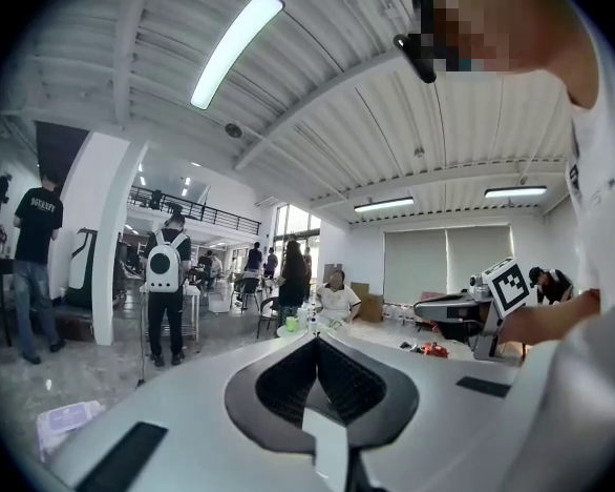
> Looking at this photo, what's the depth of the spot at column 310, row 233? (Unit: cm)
535.1cm.
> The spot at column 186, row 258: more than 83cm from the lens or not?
Yep
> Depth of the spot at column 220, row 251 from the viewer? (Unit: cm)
Close to 576.3cm.
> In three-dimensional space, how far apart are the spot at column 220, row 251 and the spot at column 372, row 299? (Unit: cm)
The distance is about 556.0cm.
